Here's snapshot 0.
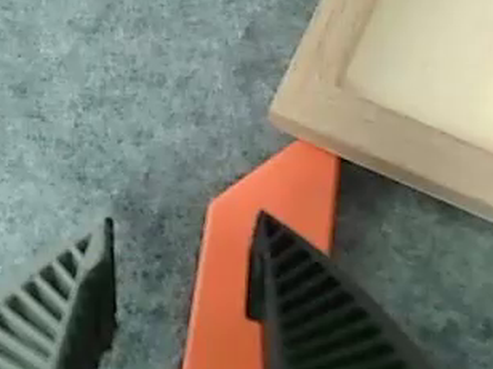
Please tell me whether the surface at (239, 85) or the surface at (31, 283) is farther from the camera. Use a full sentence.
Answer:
For the surface at (239, 85) versus the surface at (31, 283), the deeper object is the surface at (239, 85).
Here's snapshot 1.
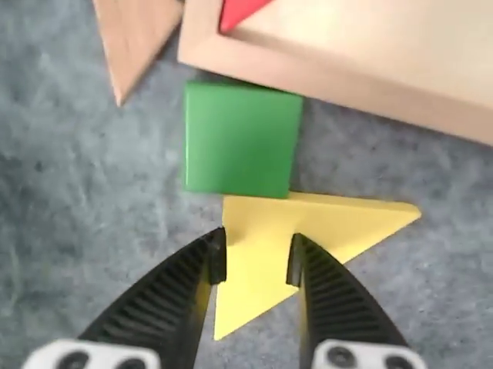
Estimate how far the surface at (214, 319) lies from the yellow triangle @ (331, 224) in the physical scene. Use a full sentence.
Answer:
The estimated distance from the surface at (214, 319) to the yellow triangle @ (331, 224) is 69 mm.
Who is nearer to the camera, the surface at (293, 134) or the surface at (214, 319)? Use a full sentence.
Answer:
In this photo, of the surface at (293, 134) and the surface at (214, 319), the one closer to the camera is the surface at (293, 134).
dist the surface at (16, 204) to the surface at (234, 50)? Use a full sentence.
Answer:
Going straight from the surface at (16, 204) to the surface at (234, 50) covers 100 mm.
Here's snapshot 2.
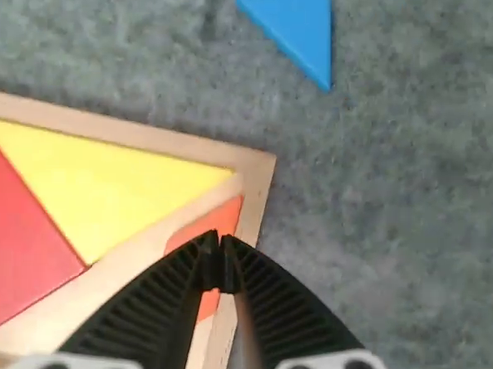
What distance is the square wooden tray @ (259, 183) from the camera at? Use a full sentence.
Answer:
The camera sees the square wooden tray @ (259, 183) at a depth of 145 mm.
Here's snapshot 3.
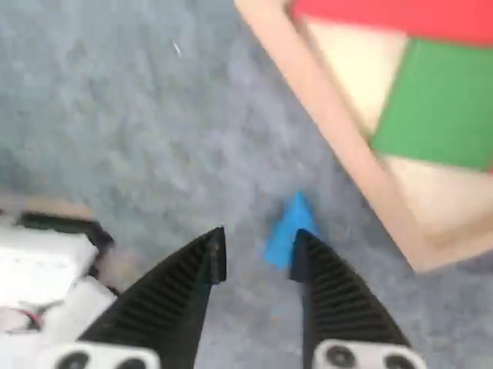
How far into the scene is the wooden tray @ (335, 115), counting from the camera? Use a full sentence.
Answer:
The z-distance from the camera to the wooden tray @ (335, 115) is 107 mm.
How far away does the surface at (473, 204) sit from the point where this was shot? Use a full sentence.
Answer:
The surface at (473, 204) lies at roughly 124 mm from the camera.
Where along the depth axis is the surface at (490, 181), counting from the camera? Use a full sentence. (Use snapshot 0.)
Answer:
The distance from the camera to the surface at (490, 181) is 145 mm.
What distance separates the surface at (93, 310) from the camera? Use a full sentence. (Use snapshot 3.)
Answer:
The surface at (93, 310) is at a depth of 157 mm.
